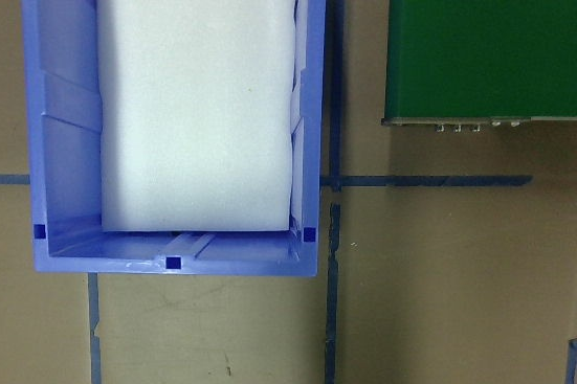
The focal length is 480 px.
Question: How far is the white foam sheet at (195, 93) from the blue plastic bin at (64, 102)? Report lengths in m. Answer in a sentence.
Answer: The real-world distance between the white foam sheet at (195, 93) and the blue plastic bin at (64, 102) is approximately 0.113 m.

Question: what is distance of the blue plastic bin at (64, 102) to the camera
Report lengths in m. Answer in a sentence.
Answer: Looking through the camera, the blue plastic bin at (64, 102) is about 0.359 m away.

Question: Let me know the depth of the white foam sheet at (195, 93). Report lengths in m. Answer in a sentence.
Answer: The distance from the camera to the white foam sheet at (195, 93) is 0.422 m.

